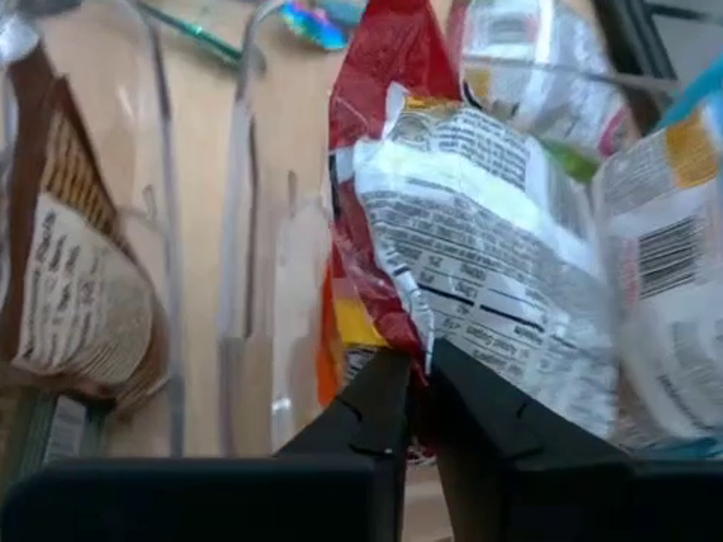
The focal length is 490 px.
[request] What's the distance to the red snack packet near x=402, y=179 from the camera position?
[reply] Roughly 11.1 cm
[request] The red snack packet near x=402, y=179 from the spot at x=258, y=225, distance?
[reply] Roughly 14.6 cm
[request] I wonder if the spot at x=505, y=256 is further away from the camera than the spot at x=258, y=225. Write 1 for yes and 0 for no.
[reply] 0
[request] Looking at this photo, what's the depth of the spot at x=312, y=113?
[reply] Roughly 27.9 cm
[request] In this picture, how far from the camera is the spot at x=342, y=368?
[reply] Roughly 10.2 cm
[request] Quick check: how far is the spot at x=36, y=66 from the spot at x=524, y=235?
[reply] Roughly 12.8 cm
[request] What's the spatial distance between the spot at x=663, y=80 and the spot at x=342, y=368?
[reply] Roughly 33.3 cm
